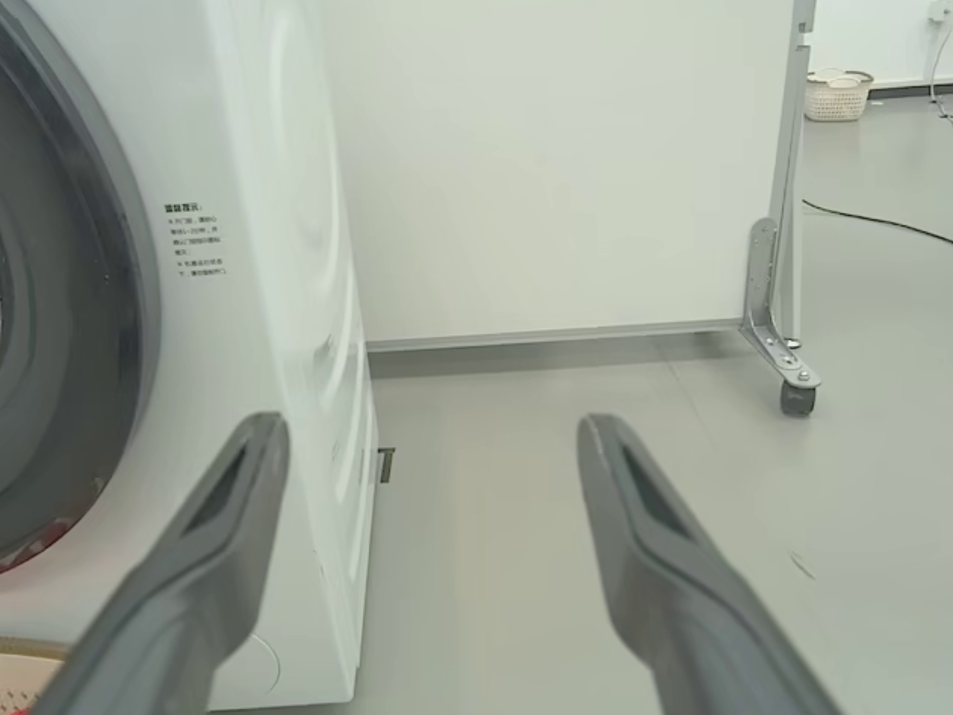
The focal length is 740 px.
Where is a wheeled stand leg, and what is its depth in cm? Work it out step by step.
Position in the image: (763, 253)
Edge pixels: (750, 237), (796, 416)
Size in pixels = sqrt((796 - 750)^2 + (416 - 237)^2) = 185 px
True size: about 26.7 cm
Distance from the camera = focal length * true size / size in pixels = 740 * 26.7 / 185 = 106.8 cm
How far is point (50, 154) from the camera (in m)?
0.388
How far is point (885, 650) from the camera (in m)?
0.679
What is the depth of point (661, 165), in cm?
100.1
